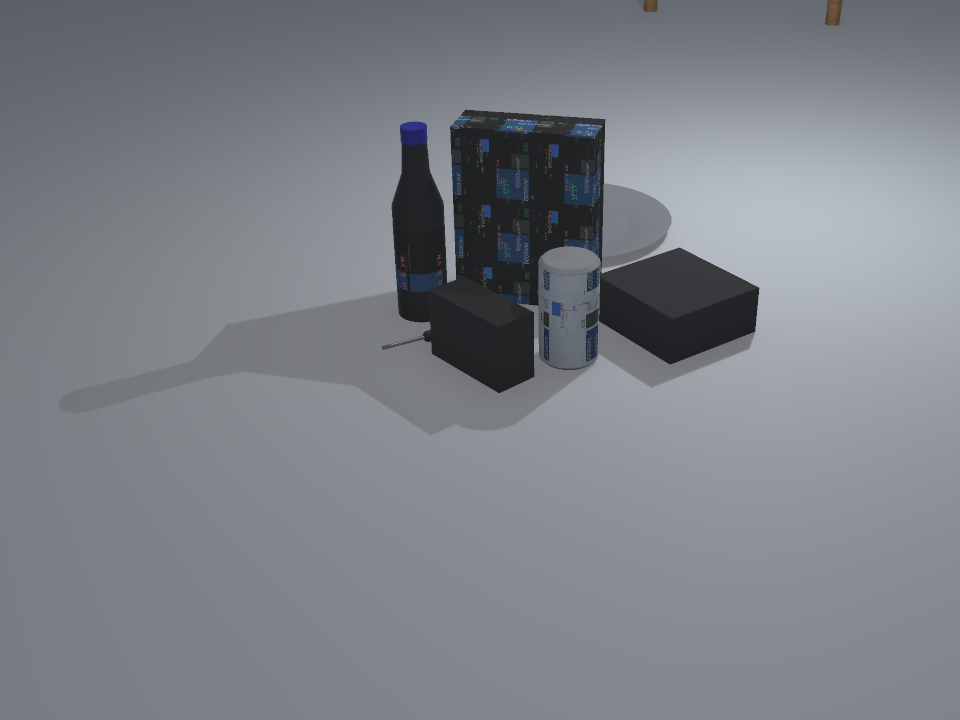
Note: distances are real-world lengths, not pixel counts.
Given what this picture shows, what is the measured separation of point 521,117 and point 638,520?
533mm

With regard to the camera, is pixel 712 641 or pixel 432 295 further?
pixel 432 295

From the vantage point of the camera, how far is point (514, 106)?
2.152 m

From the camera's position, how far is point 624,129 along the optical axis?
6.685 feet

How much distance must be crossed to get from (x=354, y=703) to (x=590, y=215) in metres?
0.678

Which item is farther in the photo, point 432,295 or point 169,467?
point 432,295

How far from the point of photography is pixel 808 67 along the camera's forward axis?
2.299 meters

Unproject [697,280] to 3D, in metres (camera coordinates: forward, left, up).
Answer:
(1.427, -0.248, 0.091)

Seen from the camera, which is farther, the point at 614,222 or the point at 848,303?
the point at 614,222

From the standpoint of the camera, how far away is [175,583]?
3.537 feet

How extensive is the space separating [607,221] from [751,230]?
0.633 ft

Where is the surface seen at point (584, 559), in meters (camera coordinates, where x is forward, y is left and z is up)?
(1.091, -0.091, -0.174)

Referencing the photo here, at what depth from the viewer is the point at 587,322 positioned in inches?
52.98

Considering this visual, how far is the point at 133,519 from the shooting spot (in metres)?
1.159

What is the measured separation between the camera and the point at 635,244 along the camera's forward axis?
162.2cm

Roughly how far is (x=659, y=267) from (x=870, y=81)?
3.213 ft

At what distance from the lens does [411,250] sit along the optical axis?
4.704ft
